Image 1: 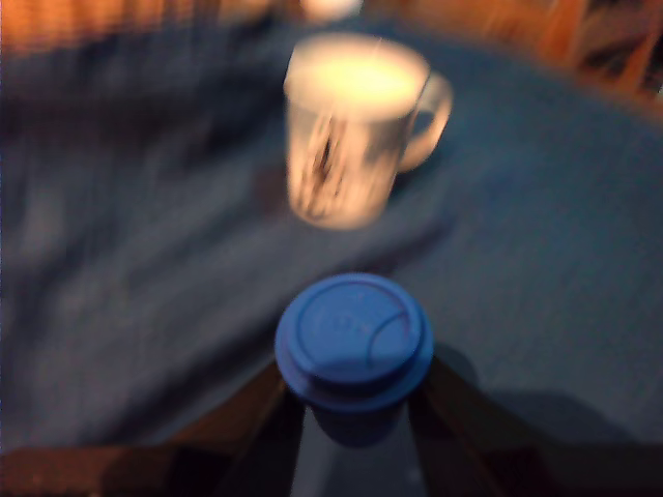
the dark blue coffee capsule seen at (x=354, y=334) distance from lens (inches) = 3.9
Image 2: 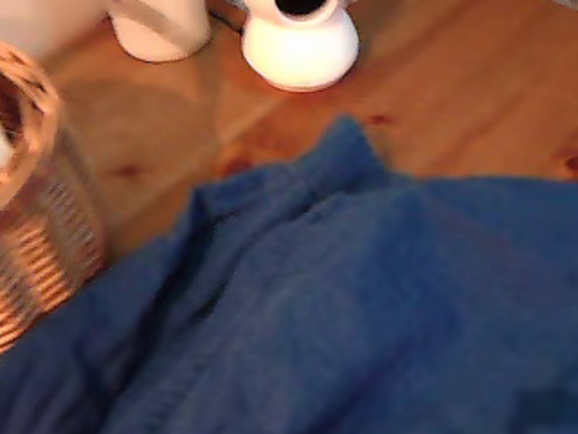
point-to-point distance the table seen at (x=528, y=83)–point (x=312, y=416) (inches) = 13.2
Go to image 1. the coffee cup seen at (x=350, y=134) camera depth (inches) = 10.4
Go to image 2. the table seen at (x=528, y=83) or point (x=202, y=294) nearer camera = point (x=202, y=294)
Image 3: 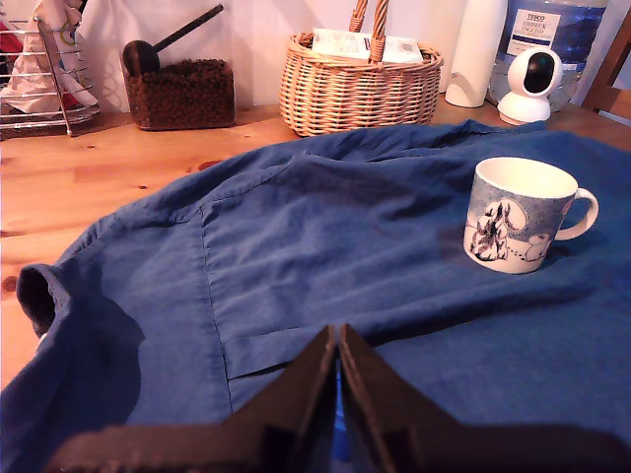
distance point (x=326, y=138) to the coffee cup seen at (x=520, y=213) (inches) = 9.9
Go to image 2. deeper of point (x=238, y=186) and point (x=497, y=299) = point (x=238, y=186)
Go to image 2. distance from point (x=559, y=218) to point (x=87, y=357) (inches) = 10.3
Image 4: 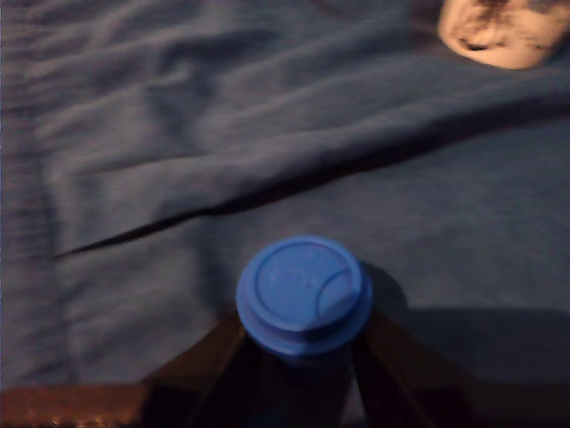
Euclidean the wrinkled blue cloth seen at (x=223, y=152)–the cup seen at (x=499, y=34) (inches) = 7.1
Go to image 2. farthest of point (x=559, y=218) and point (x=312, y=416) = point (x=559, y=218)
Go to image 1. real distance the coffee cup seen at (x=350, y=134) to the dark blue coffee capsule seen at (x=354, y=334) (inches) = 7.3
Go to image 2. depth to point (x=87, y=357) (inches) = 16.5
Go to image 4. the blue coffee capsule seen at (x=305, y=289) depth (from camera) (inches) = 3.9
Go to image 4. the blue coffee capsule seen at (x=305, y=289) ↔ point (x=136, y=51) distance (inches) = 6.5
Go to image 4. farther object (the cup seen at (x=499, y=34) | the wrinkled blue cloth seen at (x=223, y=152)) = cup
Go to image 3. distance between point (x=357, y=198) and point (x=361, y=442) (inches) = 14.8
